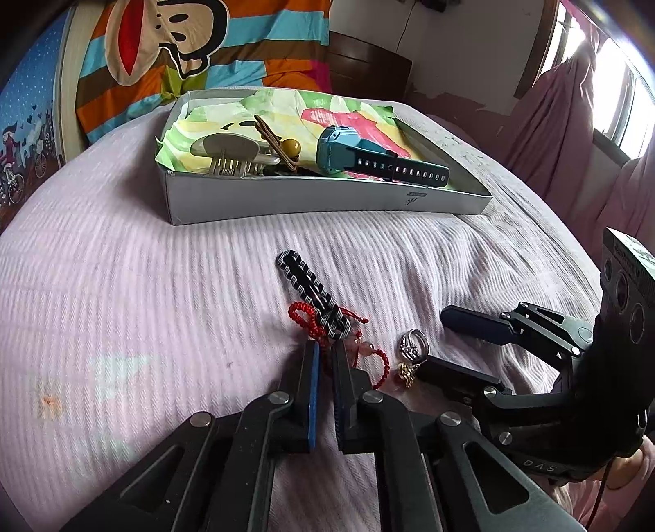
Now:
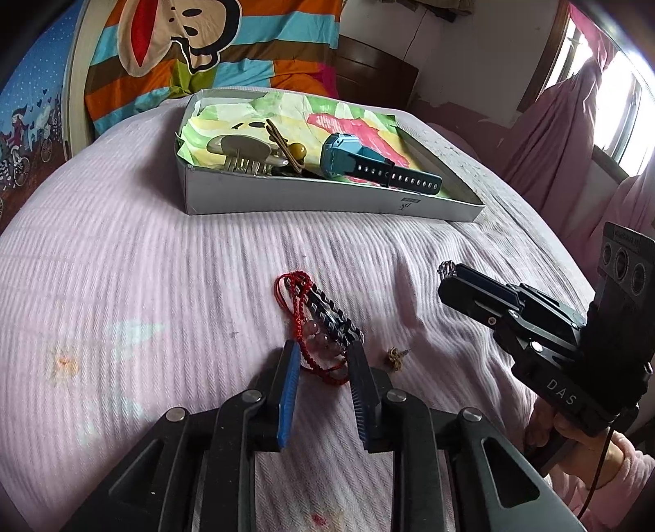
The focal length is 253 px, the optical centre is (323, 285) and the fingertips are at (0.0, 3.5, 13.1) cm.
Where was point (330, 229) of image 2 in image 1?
[331, 233]
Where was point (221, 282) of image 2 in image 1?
[211, 303]
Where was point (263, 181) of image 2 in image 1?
[253, 182]
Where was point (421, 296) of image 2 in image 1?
[434, 305]
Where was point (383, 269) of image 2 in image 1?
[391, 276]
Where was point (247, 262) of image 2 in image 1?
[239, 278]
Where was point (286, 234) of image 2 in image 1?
[281, 242]
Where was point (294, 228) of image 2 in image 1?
[291, 235]
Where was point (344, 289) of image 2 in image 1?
[348, 302]
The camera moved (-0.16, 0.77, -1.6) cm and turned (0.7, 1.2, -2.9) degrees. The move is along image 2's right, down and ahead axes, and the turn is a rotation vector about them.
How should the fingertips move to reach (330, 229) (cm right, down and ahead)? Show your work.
Same point in image 1: (331, 233)
Lens distortion: small
Corrected for the turn = (331, 233) rotated by (-0.7, -1.2, 2.9) degrees = (328, 237)
Shift in y = 237 - 229 = 8 px, too small to triangulate
Depth by eye ~ 17.7 cm
Right of the camera = (x - centre x) * depth / focal length = (330 - 323) * 17.7 / 253 = 0.5 cm
Down from the camera = (y - centre y) * depth / focal length = (229 - 285) * 17.7 / 253 = -3.9 cm
Offset = (right, down, depth) - fingertips = (0.5, -3.9, 17.7) - (0.0, 3.5, 13.1) = (0.5, -7.4, 4.6) cm
Between the fingers? no
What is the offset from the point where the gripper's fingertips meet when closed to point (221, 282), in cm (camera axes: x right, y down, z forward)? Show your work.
Same point in image 1: (211, 303)
Lens distortion: too large to triangulate
Depth by eye ~ 11.8 cm
Right of the camera ~ -5.1 cm
Down from the camera ~ -0.1 cm
Offset = (right, down, depth) - fingertips = (-5.1, -0.1, 11.8) - (0.0, 3.5, 13.1) = (-5.1, -3.6, -1.3) cm
Between the fingers? no
